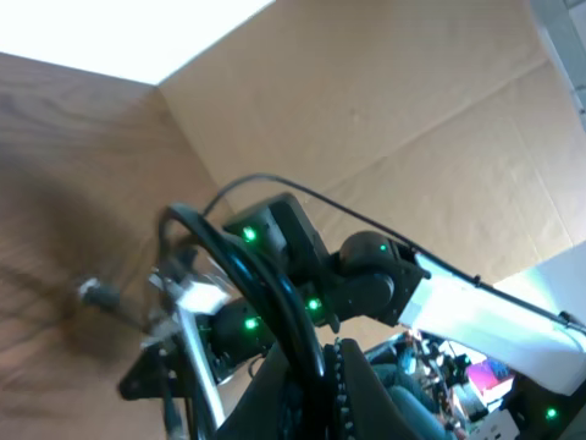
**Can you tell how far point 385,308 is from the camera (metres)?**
about 0.338 metres

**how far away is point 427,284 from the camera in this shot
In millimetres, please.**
about 331 millimetres

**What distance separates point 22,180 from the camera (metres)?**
about 0.468 metres

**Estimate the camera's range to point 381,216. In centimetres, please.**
about 93.7 centimetres

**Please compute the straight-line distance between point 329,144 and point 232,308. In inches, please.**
about 24.4 inches

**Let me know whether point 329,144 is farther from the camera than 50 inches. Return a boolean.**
false

